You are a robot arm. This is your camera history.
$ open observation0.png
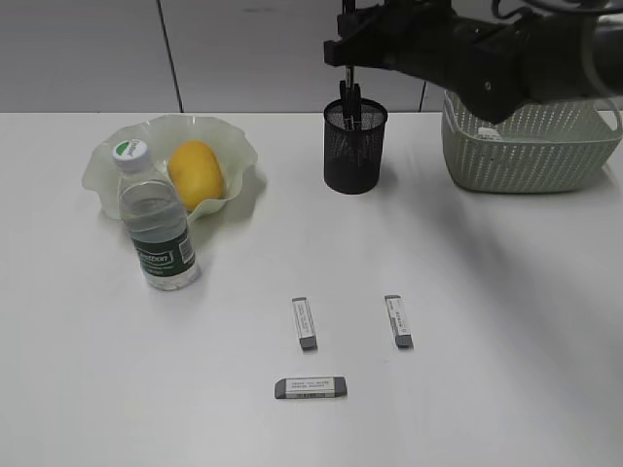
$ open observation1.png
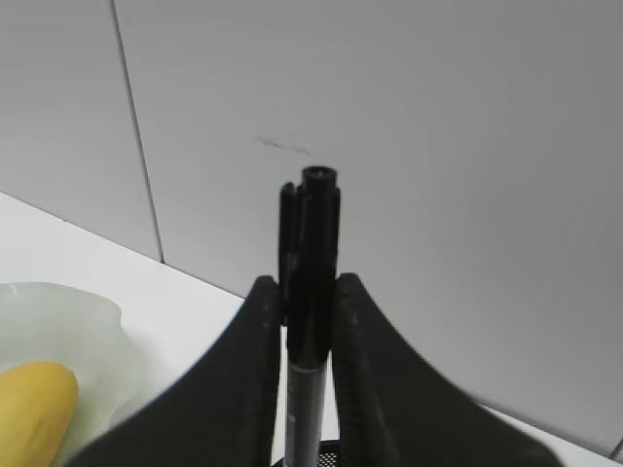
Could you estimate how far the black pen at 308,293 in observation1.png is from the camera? approximately 0.109 m
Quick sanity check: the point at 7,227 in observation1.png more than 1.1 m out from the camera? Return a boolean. false
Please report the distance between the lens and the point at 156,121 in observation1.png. approximately 0.341 m
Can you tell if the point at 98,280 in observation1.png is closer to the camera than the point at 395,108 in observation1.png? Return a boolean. false
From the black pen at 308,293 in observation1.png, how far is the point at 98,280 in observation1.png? approximately 0.337 m
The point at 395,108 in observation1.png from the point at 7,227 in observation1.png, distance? approximately 0.394 m
